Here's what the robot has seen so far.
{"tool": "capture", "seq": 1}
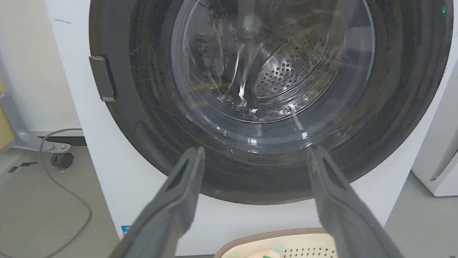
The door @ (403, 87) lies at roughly 14.3 inches from the camera.
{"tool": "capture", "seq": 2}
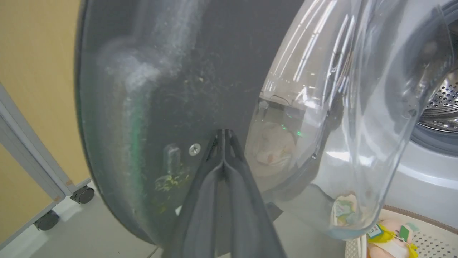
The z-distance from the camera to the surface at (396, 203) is 18.2 inches.
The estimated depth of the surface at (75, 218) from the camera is 24.6 inches.
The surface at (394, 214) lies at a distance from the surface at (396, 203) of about 2.8 inches.
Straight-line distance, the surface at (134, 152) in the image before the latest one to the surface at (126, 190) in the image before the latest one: 3.7 inches.
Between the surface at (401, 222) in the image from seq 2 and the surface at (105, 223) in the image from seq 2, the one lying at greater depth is the surface at (105, 223) in the image from seq 2.
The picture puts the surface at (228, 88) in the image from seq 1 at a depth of 17.7 inches.
